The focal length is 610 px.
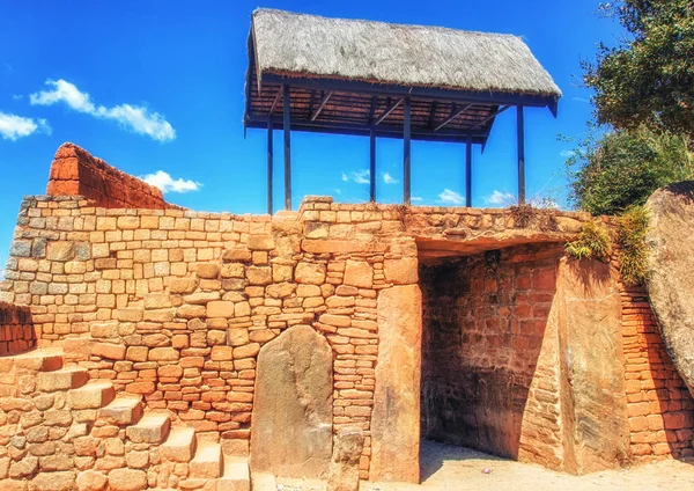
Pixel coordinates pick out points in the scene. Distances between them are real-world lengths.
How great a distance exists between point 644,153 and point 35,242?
1168 cm

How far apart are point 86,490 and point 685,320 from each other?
23.3ft

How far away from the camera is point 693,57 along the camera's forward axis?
8.55 metres

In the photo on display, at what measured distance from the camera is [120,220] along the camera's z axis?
6.95 meters

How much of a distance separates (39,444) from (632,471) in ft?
22.2

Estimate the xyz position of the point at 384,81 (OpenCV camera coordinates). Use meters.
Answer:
(0.57, -2.49, 9.22)

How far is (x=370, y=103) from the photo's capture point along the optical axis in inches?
424

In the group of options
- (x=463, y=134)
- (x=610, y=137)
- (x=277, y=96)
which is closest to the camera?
(x=277, y=96)

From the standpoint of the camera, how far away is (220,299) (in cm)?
688

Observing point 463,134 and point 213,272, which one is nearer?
point 213,272

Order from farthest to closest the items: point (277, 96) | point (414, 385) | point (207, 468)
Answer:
point (277, 96) → point (414, 385) → point (207, 468)

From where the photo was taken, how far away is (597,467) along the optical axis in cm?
751

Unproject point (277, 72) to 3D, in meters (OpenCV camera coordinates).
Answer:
(-1.02, -2.51, 8.80)

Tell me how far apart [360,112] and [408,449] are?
6.35 meters

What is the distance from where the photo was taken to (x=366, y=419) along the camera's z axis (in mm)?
6902

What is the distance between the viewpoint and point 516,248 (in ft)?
28.2

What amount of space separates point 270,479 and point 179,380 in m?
1.47

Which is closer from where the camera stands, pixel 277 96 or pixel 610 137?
pixel 277 96

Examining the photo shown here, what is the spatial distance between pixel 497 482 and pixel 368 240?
131 inches

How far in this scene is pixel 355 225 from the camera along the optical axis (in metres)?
7.20

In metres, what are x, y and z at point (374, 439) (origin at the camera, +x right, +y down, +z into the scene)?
(0.31, 2.20, 6.88)

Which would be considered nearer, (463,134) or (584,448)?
(584,448)

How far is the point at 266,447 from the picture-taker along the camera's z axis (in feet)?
22.0
